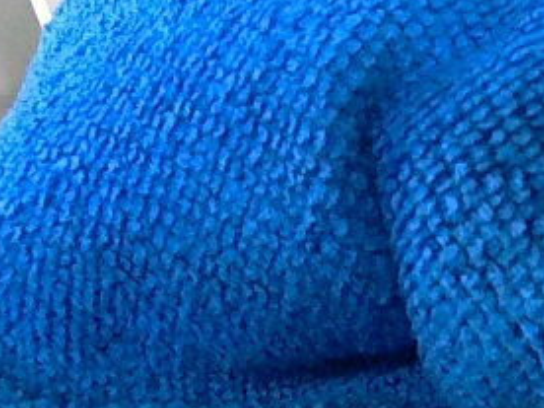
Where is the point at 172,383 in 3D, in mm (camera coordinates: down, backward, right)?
(19, -88, -10)

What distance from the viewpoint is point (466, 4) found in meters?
0.08

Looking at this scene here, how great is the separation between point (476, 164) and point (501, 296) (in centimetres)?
1.2

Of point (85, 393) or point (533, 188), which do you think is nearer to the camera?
point (533, 188)

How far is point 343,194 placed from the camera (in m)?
0.08

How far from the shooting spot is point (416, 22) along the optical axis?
0.264 feet

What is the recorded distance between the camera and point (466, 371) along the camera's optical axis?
0.07m

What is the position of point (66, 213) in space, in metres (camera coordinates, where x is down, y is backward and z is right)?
(0.001, -0.086, -0.021)

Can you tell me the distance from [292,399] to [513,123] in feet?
0.12

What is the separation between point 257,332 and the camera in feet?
0.28

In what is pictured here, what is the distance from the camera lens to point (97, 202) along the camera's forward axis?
0.09 metres

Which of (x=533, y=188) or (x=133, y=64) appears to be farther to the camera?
(x=133, y=64)

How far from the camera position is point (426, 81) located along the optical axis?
79 mm

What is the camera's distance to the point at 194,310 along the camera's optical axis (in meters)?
0.09

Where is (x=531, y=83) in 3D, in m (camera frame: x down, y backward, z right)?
(-0.012, -0.073, 0.025)

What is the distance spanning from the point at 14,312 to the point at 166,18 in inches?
1.42

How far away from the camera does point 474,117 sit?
0.240 feet

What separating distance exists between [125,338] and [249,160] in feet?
0.08

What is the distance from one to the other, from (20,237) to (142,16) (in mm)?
29

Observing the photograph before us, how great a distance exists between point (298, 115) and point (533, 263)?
0.03m
